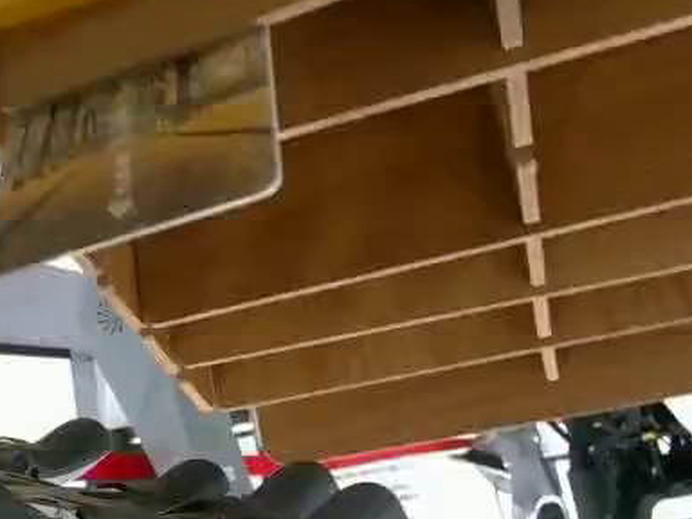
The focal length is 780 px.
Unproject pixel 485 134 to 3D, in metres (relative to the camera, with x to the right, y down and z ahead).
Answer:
(0.033, -0.031, 0.205)

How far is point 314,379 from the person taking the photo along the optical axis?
243mm

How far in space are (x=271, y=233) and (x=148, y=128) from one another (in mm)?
77

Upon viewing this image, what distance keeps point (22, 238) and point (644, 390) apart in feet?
0.642

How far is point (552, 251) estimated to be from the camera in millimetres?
214

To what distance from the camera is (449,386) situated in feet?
0.863

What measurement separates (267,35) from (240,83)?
0.038 feet

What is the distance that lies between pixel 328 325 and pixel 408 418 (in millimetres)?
63

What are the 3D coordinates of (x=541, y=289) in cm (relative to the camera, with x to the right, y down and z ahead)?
(4.8, 0.8, 21.2)

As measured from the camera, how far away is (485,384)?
0.261 metres

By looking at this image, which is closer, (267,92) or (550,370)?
(267,92)

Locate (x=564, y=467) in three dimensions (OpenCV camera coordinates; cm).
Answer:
(54.1, 53.0, 209.5)

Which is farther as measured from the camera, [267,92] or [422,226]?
[422,226]

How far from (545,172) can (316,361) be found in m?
0.089

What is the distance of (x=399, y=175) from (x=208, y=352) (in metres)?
0.073

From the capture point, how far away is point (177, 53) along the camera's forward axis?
0.463 ft

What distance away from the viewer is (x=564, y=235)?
8.42 inches

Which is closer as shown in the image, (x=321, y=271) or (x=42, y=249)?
(x=42, y=249)

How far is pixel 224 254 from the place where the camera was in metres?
0.207

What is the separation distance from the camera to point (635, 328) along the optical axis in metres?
0.231

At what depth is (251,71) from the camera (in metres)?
0.134
